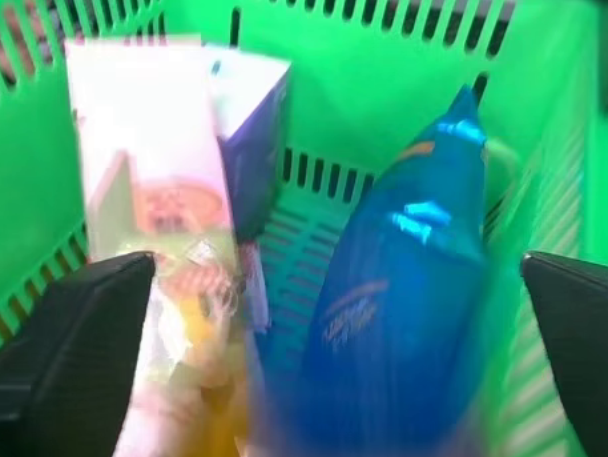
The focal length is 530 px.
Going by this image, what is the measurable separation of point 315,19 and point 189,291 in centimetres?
19.4

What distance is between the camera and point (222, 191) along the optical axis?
8.28 inches

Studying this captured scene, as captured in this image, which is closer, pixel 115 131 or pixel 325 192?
pixel 115 131

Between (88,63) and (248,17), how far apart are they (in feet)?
0.446

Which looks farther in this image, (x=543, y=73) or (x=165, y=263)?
(x=543, y=73)

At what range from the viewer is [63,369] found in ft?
0.208

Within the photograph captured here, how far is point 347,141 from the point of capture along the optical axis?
0.336 meters

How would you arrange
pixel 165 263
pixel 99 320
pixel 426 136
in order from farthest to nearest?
pixel 426 136 > pixel 165 263 > pixel 99 320

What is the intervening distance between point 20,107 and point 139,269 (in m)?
0.176

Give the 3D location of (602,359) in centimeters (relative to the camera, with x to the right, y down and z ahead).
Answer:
(4.3, 1.9, 7.7)

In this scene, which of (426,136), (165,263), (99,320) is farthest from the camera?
(426,136)

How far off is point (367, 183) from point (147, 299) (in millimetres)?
260

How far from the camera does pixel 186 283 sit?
0.619ft

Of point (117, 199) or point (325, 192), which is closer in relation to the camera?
point (117, 199)

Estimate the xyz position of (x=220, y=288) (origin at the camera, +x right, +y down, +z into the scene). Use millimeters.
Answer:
(-30, 22, 190)

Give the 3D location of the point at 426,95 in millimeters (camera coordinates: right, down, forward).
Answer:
(70, -76, 302)

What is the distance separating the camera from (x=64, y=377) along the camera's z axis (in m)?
0.064

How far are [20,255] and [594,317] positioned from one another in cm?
24.5

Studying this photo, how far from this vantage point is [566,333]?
3.50 inches

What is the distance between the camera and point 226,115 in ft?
0.859

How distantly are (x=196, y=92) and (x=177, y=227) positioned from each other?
0.062 metres

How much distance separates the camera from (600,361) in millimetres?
77

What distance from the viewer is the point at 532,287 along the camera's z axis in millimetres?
102
